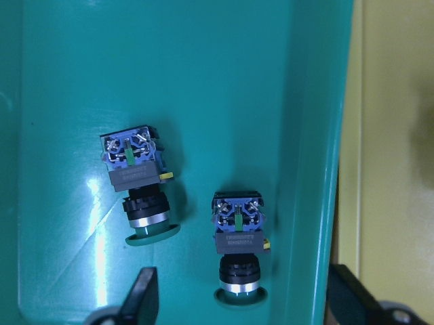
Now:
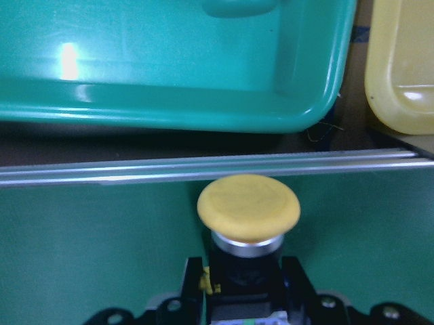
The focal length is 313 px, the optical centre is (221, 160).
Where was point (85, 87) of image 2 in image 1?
out of view
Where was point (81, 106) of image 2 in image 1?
out of view
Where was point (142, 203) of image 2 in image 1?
out of view
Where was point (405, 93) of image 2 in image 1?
out of view
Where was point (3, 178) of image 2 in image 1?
out of view
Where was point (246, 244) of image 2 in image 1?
out of view
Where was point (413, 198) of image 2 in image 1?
out of view
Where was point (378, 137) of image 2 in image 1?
out of view
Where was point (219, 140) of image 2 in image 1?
out of view
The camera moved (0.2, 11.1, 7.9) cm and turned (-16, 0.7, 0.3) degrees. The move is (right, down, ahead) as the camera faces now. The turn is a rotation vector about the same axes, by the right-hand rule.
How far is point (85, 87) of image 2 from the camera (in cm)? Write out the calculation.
In image 1: out of view, so can't triangulate
Depth by eye ≈ 19.3 cm
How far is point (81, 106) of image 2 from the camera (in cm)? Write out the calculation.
In image 1: out of view, so can't triangulate
Depth by eye ≈ 18.0 cm
